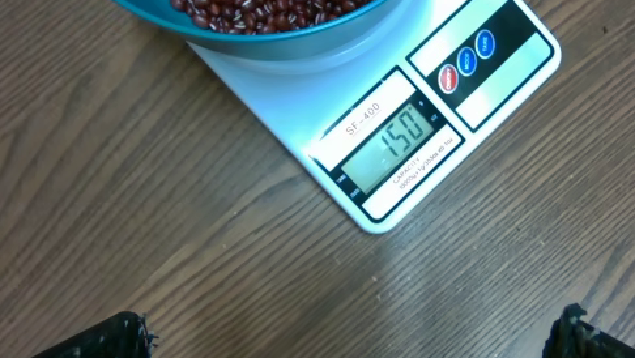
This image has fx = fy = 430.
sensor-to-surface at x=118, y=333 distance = 8.9 centimeters
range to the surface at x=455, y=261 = 23.3 centimeters
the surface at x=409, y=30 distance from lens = 22.7 centimeters
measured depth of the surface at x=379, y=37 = 22.6 centimeters
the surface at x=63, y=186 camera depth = 25.6 centimeters
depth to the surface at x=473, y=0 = 22.7 centimeters
